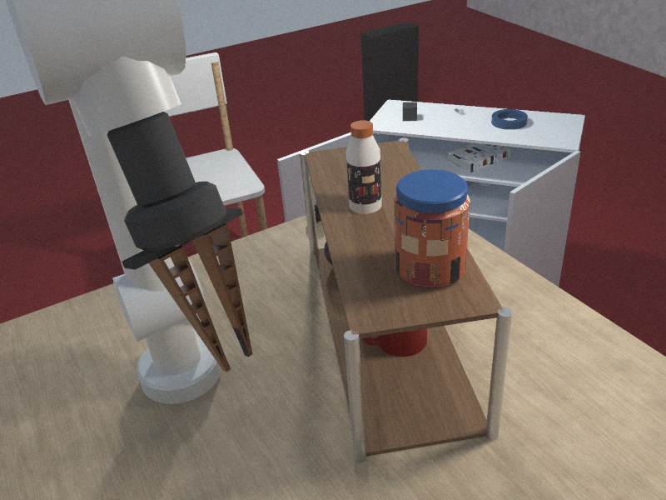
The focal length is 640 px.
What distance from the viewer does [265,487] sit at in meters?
0.780

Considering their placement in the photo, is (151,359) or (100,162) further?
(151,359)

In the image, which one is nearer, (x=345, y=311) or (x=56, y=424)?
(x=345, y=311)

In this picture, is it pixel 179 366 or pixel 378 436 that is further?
pixel 179 366

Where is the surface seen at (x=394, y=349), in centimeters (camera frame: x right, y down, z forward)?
(9.0, 14.6, 93.7)

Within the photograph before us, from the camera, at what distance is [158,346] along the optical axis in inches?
34.36

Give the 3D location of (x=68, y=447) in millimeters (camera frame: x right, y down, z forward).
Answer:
(-353, 264, 852)

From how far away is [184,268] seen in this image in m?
0.486

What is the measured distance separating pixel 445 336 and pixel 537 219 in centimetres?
100.3

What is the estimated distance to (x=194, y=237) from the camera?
1.525 feet

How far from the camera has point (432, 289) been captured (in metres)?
0.748

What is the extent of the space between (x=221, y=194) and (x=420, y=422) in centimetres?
160.0

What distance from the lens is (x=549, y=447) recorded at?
80.0 cm

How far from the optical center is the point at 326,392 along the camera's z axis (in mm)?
902

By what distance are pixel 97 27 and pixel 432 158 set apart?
1.874 meters

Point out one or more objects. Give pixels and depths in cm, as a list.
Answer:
- jar (431,227): 69.7 cm
- bottle (364,169): 86.2 cm

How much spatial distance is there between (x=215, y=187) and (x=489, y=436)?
52.2cm

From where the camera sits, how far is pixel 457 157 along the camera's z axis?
213.5 centimetres
